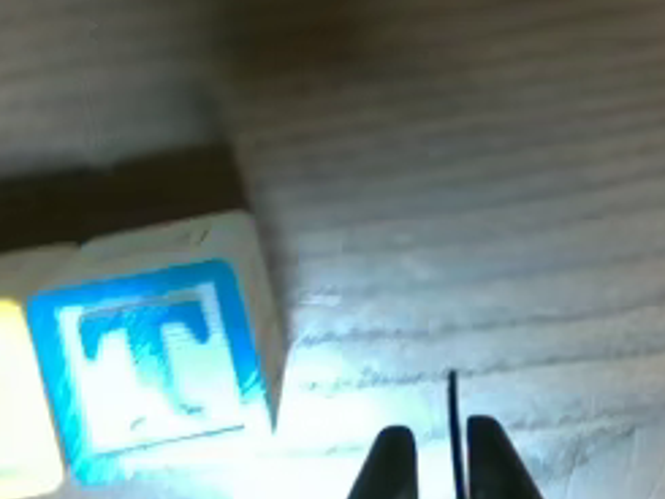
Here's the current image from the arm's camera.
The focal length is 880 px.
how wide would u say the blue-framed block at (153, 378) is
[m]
About 0.029 metres
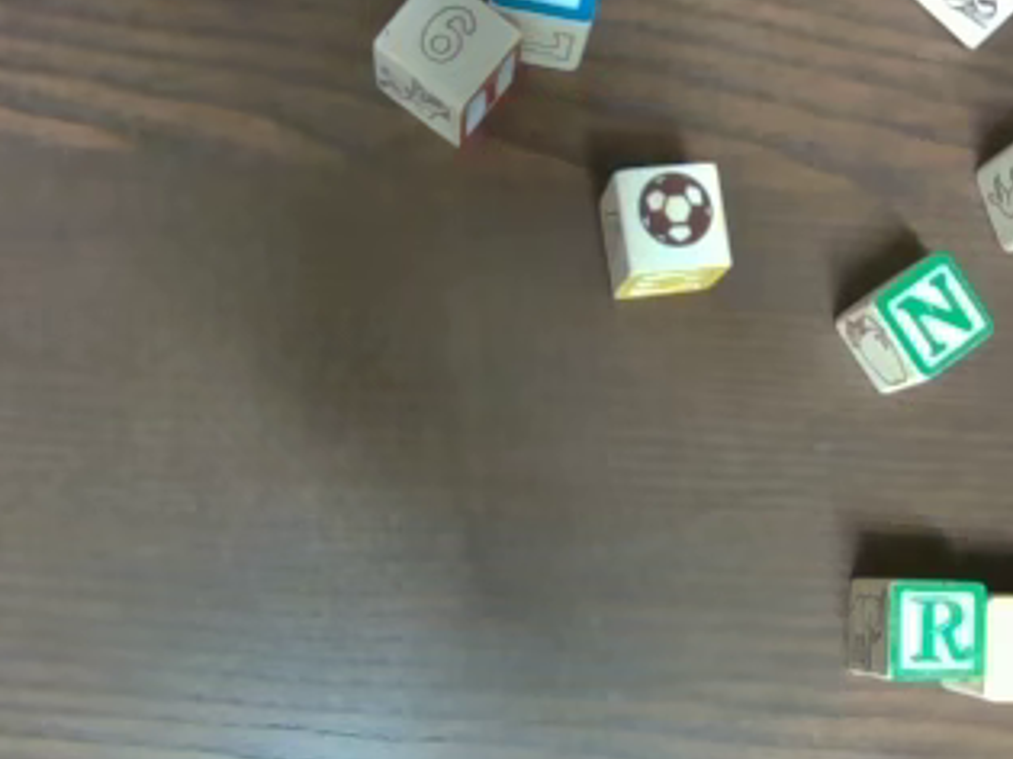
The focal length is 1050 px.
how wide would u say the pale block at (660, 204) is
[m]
About 0.034 metres
